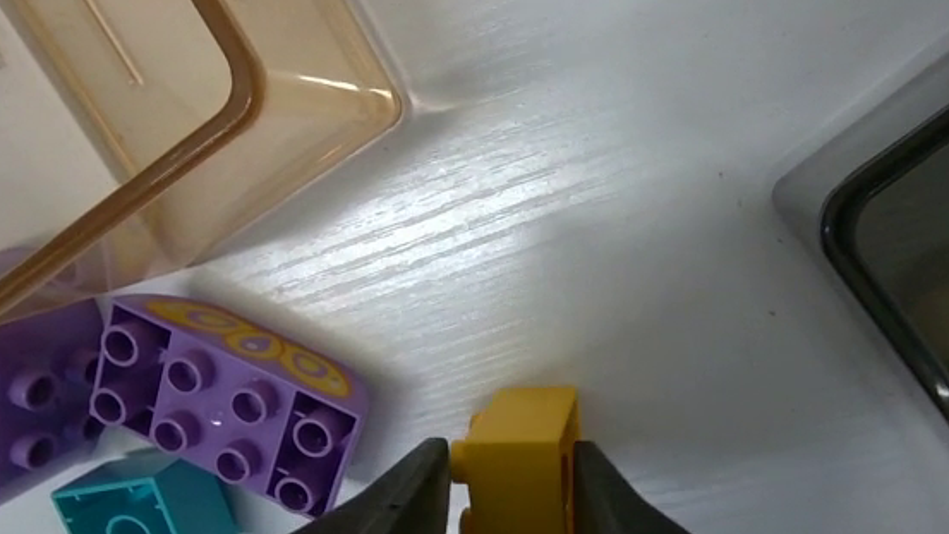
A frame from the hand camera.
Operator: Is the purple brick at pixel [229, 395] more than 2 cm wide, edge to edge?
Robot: yes
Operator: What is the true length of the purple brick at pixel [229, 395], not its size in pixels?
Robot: around 6 cm
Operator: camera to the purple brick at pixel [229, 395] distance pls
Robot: around 15 cm
